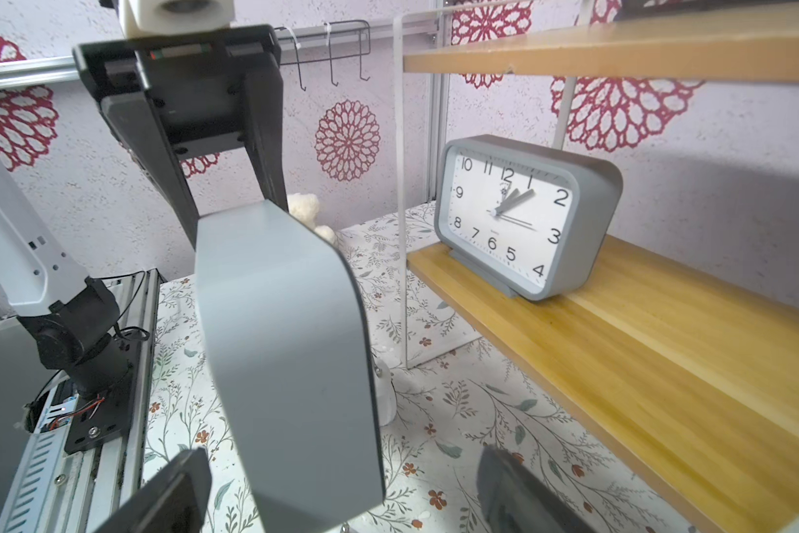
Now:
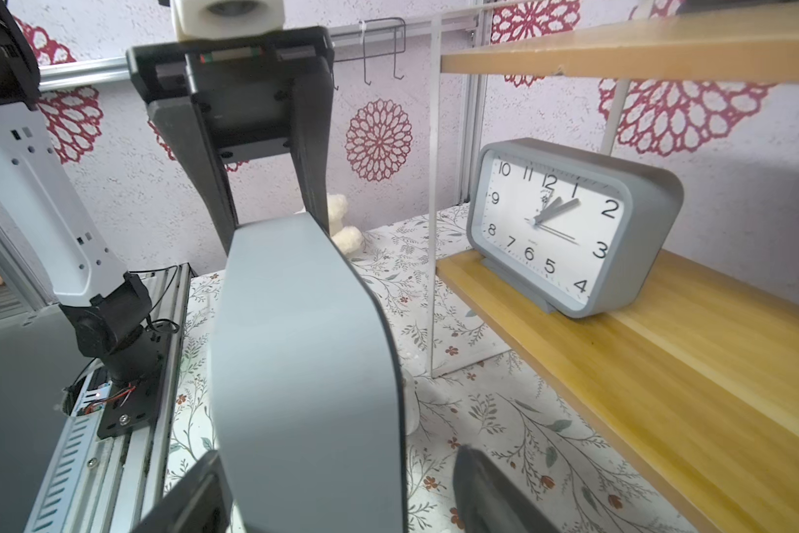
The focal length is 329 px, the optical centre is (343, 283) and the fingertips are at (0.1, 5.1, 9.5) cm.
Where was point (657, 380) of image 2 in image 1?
[607, 353]
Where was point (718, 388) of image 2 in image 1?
[659, 356]
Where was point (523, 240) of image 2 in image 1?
[486, 231]
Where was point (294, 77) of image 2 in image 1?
[245, 72]
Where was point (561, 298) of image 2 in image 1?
[522, 282]
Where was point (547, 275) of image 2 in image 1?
[508, 262]
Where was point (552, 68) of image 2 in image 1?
[504, 67]
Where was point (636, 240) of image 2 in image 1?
[584, 225]
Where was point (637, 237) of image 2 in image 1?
[585, 223]
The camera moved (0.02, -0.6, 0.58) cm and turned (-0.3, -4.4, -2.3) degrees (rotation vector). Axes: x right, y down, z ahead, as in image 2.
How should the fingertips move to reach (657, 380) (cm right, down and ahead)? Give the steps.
In image 1: (607, 353)
Lens distortion: small
Without the rotation = (607, 353) rotated by (0.3, 4.4, 2.3) degrees = (648, 368)
Parallax in y = 368 − 380 = -12 px
Pixels from centre = 368 − 283 = 85 px
Depth = (focal length × move down − pixels from centre × move ahead) / parallax = (329 × (-0.6) − 85 × 0.58) / (-12) = (-197.4 − 49.3) / (-12) = -246.7 / (-12) = 20.6 cm
Right of the camera ≈ 19.7 cm
Down from the camera ≈ 5.7 cm
Offset = (right, down, depth) − fingertips = (19.7, 5.7, 20.6) − (0.1, 5.1, 9.5) = (19.6, 0.6, 11.1) cm
Between the fingers? no
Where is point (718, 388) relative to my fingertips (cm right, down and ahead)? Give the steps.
In image 1: (659, 356)
Lens distortion: small, but non-square pixels can throw off triangulation
Estimated depth ≈ 19.9 cm
Right of the camera ≈ 22.8 cm
Down from the camera ≈ 6.0 cm
Offset = (right, down, depth) − fingertips = (22.8, 6.0, 19.9) − (0.1, 5.1, 9.5) = (22.7, 0.9, 10.4) cm
Between the fingers? no
